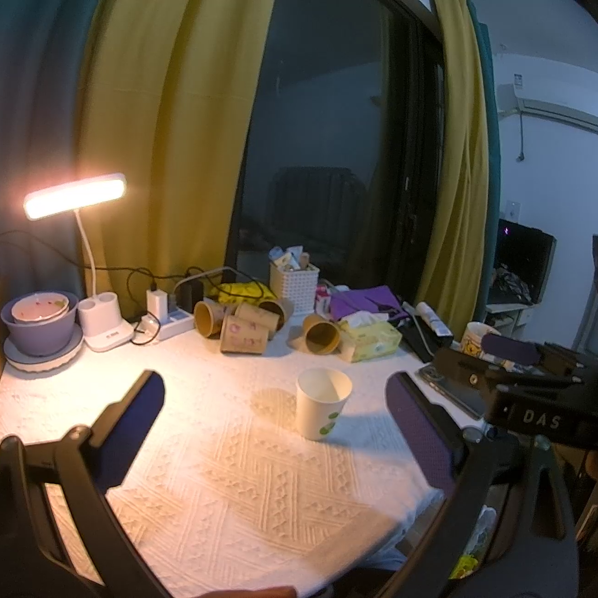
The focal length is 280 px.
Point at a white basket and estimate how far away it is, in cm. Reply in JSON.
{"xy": [296, 285], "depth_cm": 67.7}
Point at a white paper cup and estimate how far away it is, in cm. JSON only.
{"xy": [322, 389], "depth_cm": 36.9}
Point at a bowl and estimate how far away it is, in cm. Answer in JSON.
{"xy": [38, 339], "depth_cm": 34.6}
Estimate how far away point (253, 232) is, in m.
0.831
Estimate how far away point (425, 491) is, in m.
0.251
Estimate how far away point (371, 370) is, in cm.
50.2
